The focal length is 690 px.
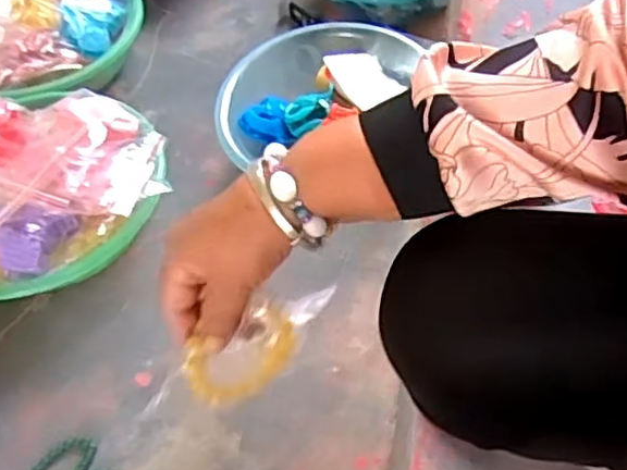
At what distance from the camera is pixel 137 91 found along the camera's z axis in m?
0.88

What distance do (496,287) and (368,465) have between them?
0.27 meters

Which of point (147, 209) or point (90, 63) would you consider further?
point (90, 63)

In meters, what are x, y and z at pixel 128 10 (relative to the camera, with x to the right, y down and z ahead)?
(-0.213, -0.268, 0.866)

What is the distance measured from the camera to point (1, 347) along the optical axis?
0.70 m

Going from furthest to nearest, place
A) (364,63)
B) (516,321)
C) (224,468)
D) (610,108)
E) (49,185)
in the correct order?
1. (364,63)
2. (49,185)
3. (224,468)
4. (516,321)
5. (610,108)

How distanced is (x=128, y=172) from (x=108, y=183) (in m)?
0.02

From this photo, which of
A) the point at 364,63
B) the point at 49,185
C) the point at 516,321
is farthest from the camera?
the point at 364,63

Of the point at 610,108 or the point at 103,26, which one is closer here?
the point at 610,108

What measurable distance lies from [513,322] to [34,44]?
0.65m

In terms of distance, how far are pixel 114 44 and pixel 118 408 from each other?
0.41m

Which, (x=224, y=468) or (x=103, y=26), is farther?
(x=103, y=26)

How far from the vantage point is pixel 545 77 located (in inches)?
13.42

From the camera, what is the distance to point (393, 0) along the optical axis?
0.82m

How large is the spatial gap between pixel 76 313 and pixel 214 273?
35.2 cm

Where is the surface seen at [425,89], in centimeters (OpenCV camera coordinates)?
(5.9, -7.5, 35.0)

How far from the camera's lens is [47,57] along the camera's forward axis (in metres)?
0.81

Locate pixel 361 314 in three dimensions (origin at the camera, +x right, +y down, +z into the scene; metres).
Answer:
(0.050, 0.077, 0.667)

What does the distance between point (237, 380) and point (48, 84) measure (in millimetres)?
463

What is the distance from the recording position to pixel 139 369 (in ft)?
2.18

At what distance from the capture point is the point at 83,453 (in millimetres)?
621

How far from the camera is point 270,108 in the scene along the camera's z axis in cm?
75.4

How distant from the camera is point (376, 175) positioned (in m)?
0.37
